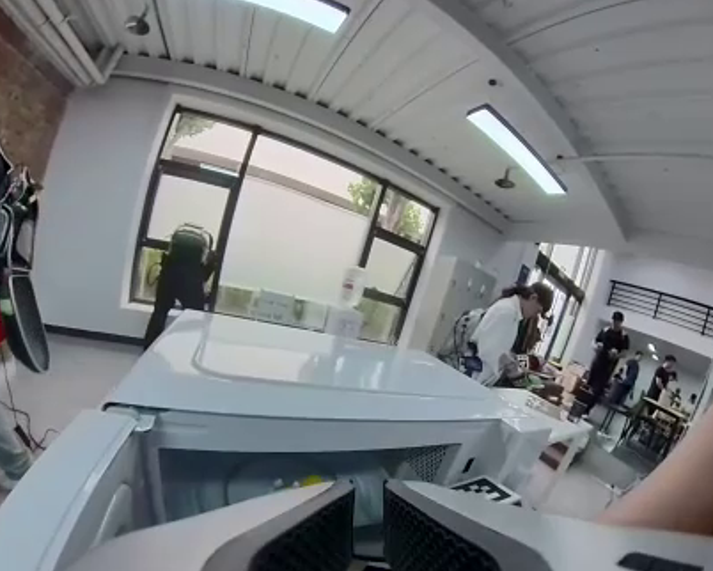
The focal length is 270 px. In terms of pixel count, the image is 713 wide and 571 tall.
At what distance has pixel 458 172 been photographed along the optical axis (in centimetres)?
333.2

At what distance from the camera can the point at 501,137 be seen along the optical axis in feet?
5.965

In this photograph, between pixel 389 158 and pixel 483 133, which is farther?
pixel 389 158

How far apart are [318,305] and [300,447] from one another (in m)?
3.333

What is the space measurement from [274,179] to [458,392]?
3.318m

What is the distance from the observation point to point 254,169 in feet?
9.925

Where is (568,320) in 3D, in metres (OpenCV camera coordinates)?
(4.741, 0.555, 5.030)

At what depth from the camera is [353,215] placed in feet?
11.592

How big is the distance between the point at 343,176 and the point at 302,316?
1.847 meters

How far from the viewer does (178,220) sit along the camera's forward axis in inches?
108.18

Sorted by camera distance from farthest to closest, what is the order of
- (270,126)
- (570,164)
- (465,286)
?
1. (465,286)
2. (270,126)
3. (570,164)

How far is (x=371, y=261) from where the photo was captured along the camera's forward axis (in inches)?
147.37

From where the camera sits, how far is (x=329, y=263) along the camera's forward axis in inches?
137.61

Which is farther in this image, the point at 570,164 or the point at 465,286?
the point at 465,286

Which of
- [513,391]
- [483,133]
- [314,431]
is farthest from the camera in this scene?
[483,133]

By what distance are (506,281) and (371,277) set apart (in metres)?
2.399

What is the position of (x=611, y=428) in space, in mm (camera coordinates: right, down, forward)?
(3898, 1934, 2687)

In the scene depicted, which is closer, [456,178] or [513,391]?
[513,391]

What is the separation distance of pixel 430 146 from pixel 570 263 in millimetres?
4320

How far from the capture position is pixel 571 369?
4933 mm

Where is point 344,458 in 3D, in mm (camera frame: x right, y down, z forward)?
(-23, 296, 400)

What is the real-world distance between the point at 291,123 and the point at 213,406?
3328mm

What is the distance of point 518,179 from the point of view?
289.4 centimetres
